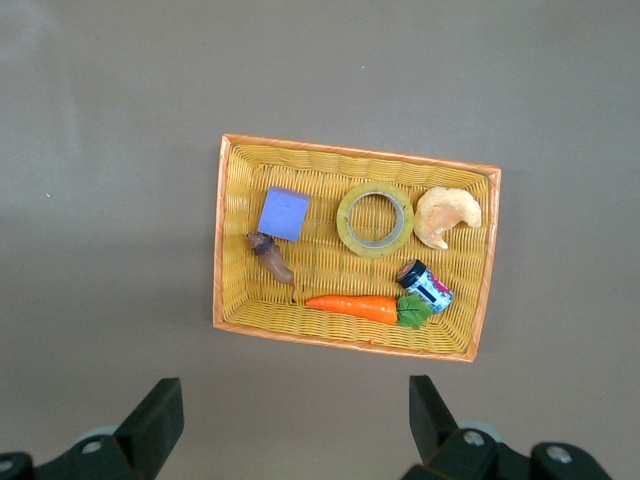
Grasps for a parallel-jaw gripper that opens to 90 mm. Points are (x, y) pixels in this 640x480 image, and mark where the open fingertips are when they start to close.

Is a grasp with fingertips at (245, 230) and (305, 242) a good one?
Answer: Yes

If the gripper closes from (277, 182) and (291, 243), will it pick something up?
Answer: Yes

